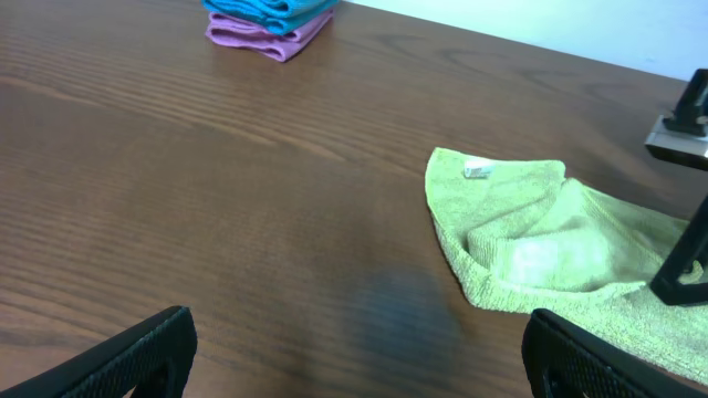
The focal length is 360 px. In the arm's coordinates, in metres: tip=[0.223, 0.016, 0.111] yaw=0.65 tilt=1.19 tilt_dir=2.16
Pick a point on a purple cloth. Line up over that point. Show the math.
Purple cloth: at (232, 32)
Where the gripper would land: below the picture
Gap right in the picture: about -0.129 m
Gap up in the picture: about 0.373 m
Picture right, in the arm's axes = (cos(yaw), sin(yaw)) = (cos(0.65), sin(0.65)) = (0.796, 0.605)
Picture up, in the arm's axes = (-sin(yaw), cos(yaw)) = (-0.605, 0.796)
Move = gap right * picture right + gap up * picture up = -0.129 * (0.796, 0.605) + 0.373 * (-0.605, 0.796) = (-0.328, 0.219) m
Target = tip + move = (0.223, 0.016) + (-0.328, 0.219) = (-0.105, 0.235) m
Length of the move = sqrt((-0.328)^2 + 0.219^2) = 0.394 m
Already lined up (within 0.02 m)? 0.394 >= 0.02, so no
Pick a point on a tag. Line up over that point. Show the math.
Tag: at (478, 166)
Where the gripper would land: below the picture
Gap right in the picture: about 0.134 m
Gap up in the picture: about 0.210 m
Picture right, in the arm's axes = (cos(yaw), sin(yaw)) = (cos(0.65), sin(0.65)) = (0.796, 0.605)
Picture up, in the arm's axes = (-sin(yaw), cos(yaw)) = (-0.605, 0.796)
Move = gap right * picture right + gap up * picture up = 0.134 * (0.796, 0.605) + 0.210 * (-0.605, 0.796) = (-0.020, 0.248) m
Target = tip + move = (0.223, 0.016) + (-0.020, 0.248) = (0.203, 0.264) m
Length of the move = sqrt((-0.020)^2 + 0.248^2) = 0.249 m
Already lined up (within 0.02 m)? 0.249 >= 0.02, so no
